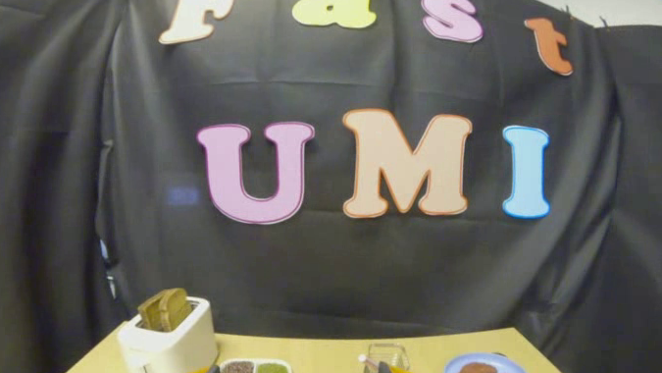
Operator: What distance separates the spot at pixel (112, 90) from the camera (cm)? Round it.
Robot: 81
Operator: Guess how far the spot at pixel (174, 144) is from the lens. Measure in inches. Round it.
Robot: 32
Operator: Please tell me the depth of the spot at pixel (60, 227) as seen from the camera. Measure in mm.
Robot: 664
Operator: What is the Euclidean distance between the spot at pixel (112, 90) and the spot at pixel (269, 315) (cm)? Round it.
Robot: 94
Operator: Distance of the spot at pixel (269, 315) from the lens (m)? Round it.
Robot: 0.83
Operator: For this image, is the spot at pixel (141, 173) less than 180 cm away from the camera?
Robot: Yep
